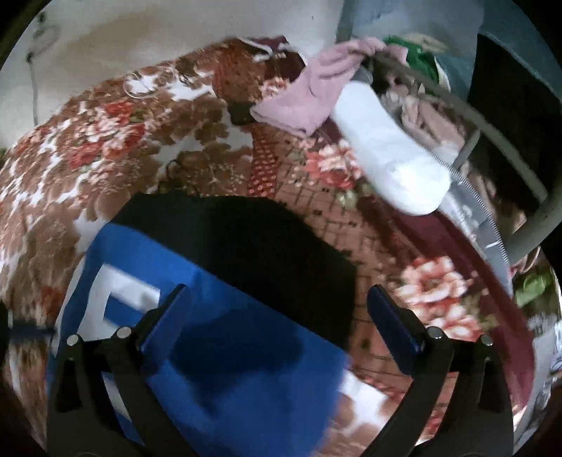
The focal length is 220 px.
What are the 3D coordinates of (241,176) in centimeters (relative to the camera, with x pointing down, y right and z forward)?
(-8.9, -7.1, 37.2)

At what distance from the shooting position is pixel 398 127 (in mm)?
400

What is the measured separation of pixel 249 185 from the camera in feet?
1.18

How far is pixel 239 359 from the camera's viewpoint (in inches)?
4.60

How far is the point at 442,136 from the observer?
0.33m

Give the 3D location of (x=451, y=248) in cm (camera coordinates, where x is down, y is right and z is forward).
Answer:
(3.4, 25.9, 25.2)

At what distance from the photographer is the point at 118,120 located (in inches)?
17.78

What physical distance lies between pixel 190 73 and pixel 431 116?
72.0cm

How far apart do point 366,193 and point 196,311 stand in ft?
0.99

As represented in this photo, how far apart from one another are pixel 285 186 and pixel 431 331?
32.3 cm

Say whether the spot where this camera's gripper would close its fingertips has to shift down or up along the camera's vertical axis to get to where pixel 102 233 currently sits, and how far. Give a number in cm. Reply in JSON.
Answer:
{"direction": "up", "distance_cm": 3.0}

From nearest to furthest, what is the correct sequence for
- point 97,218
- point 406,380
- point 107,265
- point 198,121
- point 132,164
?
point 107,265, point 406,380, point 97,218, point 132,164, point 198,121

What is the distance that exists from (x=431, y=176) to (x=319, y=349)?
0.33 m

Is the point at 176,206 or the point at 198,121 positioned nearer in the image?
the point at 176,206

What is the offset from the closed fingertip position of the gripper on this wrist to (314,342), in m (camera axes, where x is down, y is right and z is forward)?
(0.045, 0.023, 0.005)

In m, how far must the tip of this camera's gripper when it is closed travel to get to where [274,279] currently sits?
0.02

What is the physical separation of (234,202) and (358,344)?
0.20 m

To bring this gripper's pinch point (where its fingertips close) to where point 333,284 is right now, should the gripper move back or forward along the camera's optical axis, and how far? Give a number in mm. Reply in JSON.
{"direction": "forward", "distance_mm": 54}

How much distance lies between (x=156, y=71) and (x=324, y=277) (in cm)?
83.1

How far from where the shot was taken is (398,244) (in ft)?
0.92

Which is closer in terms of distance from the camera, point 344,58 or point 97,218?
point 97,218

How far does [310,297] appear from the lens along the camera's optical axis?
0.16m

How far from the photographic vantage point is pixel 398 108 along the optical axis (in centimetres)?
39.1

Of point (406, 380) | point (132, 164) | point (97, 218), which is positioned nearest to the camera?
point (406, 380)

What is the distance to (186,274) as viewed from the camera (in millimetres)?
142

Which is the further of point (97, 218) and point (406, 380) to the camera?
point (97, 218)

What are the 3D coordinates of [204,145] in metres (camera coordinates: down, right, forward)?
(-0.176, -0.166, 0.421)
